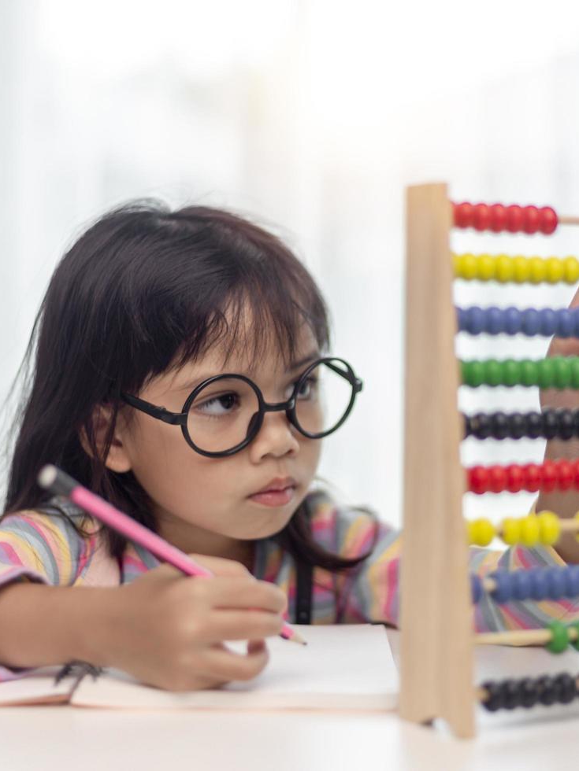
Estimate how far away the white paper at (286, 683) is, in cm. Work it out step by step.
Opposite edges: (80, 681), (399, 681)
True size ~ 23.2 cm
Size in pixels = 399 - 80 = 319 px
Focal length ~ 1070 px
Distance = focal length * true size / size in pixels = 1070 * 23.2 / 319 = 77.8 cm
